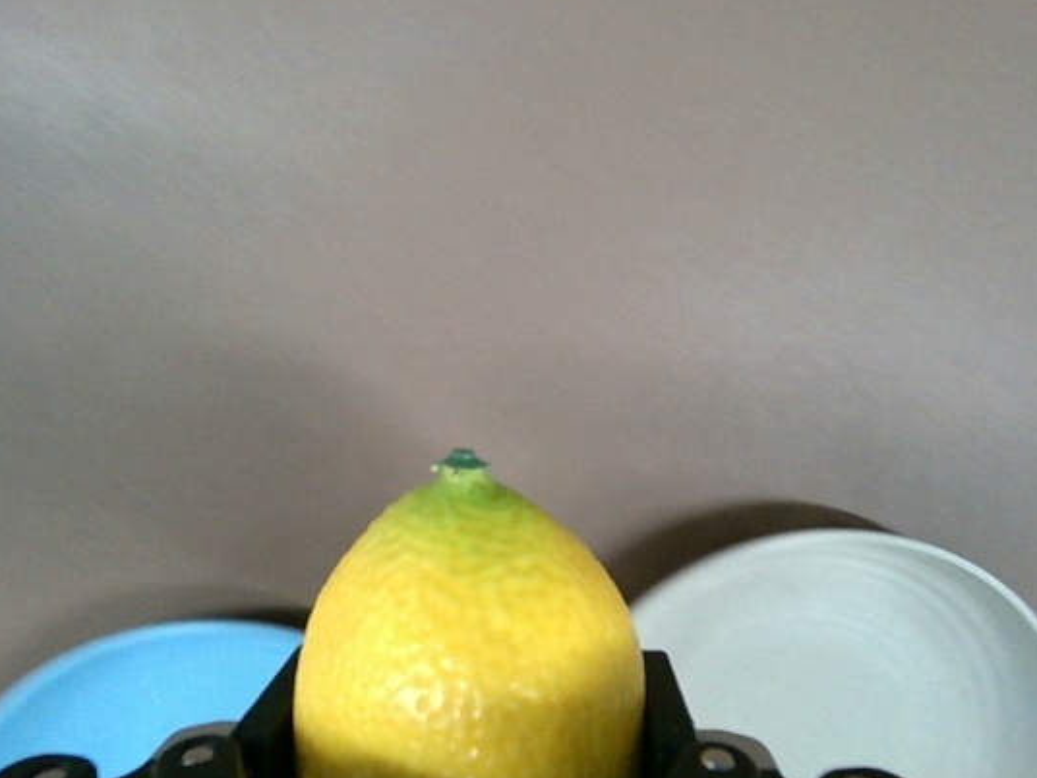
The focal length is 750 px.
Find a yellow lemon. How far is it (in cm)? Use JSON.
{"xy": [473, 662], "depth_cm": 11.0}
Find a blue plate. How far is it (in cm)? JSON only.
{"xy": [78, 720], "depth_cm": 25.6}
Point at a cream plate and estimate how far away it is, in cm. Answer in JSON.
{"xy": [869, 676], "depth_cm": 27.1}
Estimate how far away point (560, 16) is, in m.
0.232
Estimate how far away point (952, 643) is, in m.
0.266
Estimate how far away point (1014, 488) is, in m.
0.270
